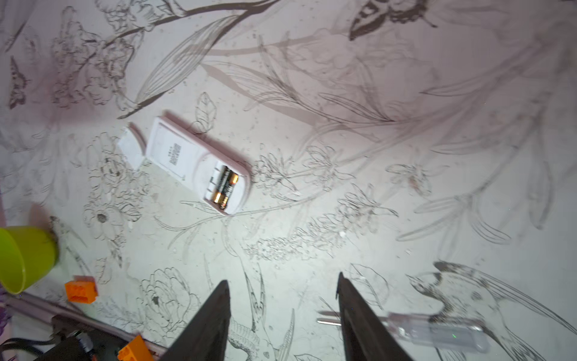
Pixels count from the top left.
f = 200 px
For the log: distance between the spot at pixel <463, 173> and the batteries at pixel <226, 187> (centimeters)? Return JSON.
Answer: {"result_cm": 22.3}
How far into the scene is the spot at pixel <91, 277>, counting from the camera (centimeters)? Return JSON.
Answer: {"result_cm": 36.1}
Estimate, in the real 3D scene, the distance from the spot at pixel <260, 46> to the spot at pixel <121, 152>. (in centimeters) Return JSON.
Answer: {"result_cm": 24.9}
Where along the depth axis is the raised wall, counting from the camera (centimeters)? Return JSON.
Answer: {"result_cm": null}
